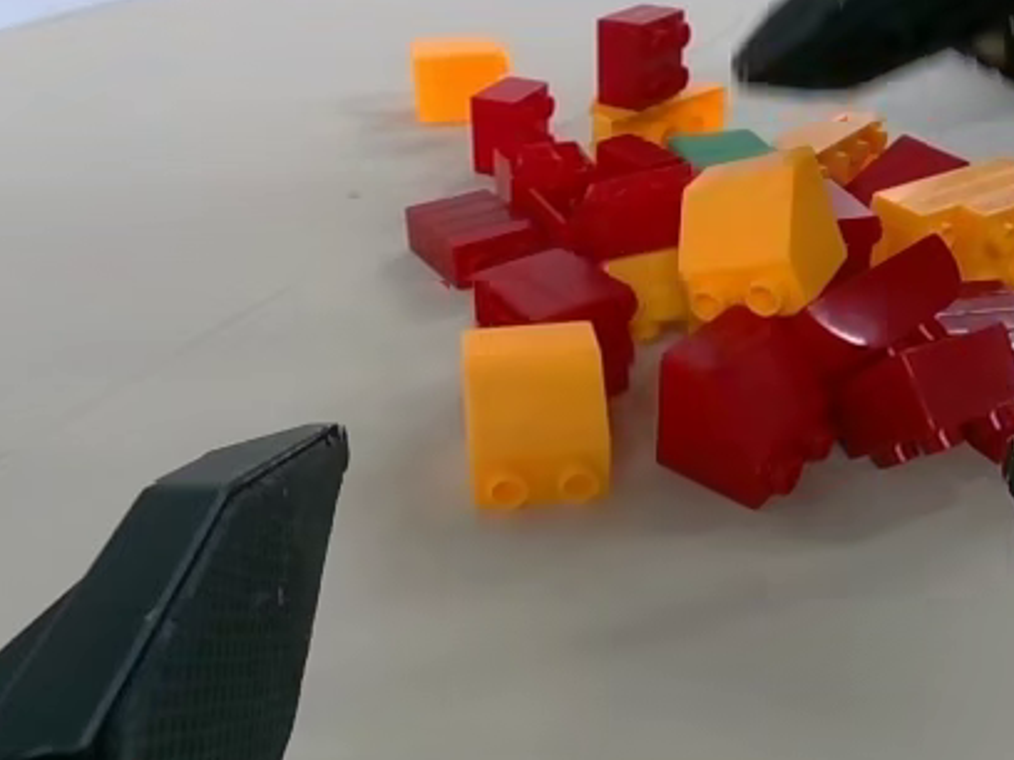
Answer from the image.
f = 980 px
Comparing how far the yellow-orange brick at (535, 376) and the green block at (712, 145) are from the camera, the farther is the green block.
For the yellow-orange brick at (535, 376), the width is 33 mm.
